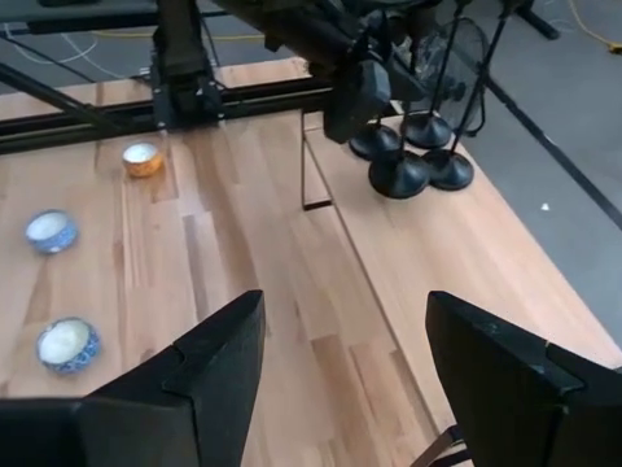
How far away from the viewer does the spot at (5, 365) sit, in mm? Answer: Roughly 501 millimetres
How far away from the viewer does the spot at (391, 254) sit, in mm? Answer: Roughly 443 millimetres
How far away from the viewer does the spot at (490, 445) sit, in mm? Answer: Roughly 77 millimetres
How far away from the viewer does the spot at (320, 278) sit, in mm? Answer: Roughly 596 millimetres
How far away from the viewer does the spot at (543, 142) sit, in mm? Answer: Roughly 2145 millimetres
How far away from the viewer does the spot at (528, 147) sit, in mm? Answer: Roughly 2128 millimetres
